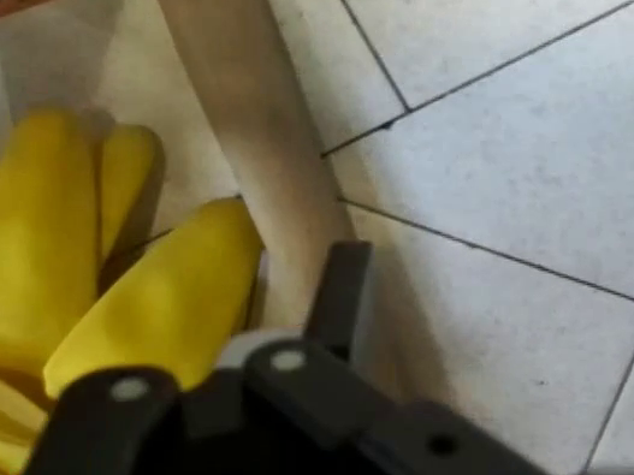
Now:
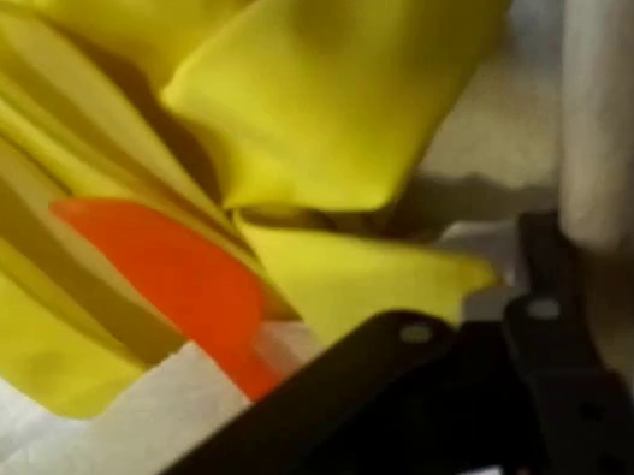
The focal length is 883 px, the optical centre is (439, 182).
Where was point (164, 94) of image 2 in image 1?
[46, 389]
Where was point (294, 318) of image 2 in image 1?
out of view
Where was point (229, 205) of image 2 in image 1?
hidden
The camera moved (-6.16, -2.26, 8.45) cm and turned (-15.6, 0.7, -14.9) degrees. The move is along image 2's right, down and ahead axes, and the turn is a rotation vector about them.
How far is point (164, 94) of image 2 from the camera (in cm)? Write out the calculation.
Same point in image 1: (46, 389)
Lens distortion: small
With the camera's turn undone = (46, 389) rotated by (15.6, -0.7, 14.9) degrees = (28, 40)
Parallax in x = 28 - 164 = -136 px
Pixels from centre = 28 - 439 = -411 px
Depth = (focal length * move right - pixels from centre * move ahead) / parallax = (883 * (-6.16) - (-411) * 8.45) / (-136) = (-5439.28 - (-3472.95)) / (-136) = -1966.33 / (-136) = 14.5 cm
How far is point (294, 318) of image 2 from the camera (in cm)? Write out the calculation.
Same point in image 1: out of view, so can't triangulate
Depth: about 17.6 cm
